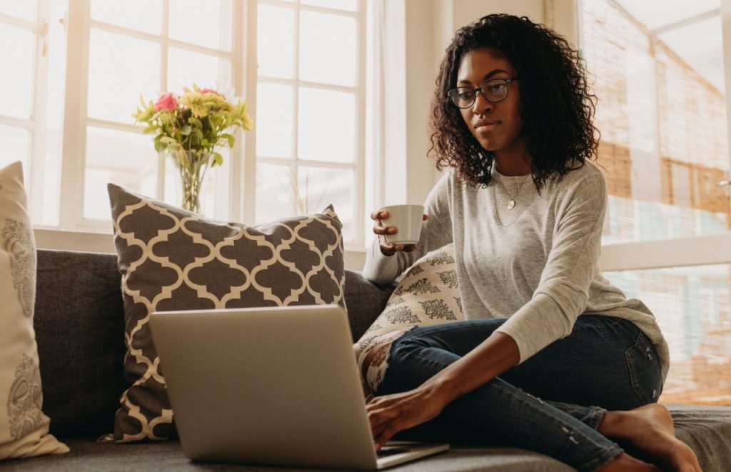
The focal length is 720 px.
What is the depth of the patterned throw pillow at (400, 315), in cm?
184.3
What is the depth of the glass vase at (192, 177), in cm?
231.4
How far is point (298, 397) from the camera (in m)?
0.947
